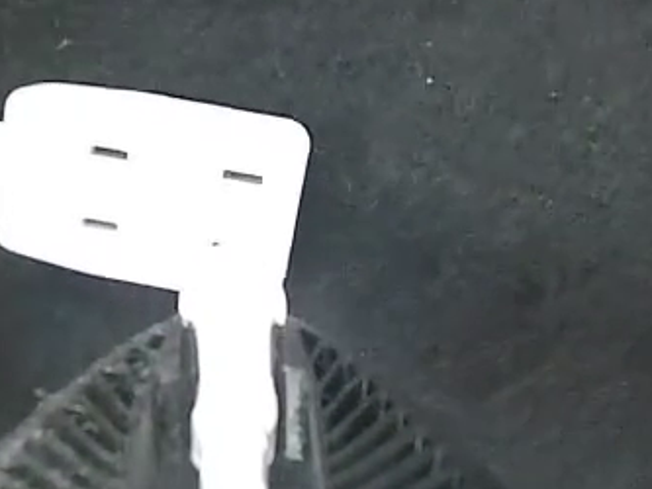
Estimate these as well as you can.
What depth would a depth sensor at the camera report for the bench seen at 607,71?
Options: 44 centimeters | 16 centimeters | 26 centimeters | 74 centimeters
16 centimeters
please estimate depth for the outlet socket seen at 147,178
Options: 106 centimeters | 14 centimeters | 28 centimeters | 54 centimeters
14 centimeters
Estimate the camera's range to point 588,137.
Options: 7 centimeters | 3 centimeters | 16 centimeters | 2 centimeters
16 centimeters
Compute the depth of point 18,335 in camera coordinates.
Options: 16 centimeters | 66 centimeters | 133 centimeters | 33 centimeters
16 centimeters
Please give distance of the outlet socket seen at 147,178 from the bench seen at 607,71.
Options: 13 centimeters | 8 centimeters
8 centimeters
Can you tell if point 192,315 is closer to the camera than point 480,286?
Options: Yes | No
Yes
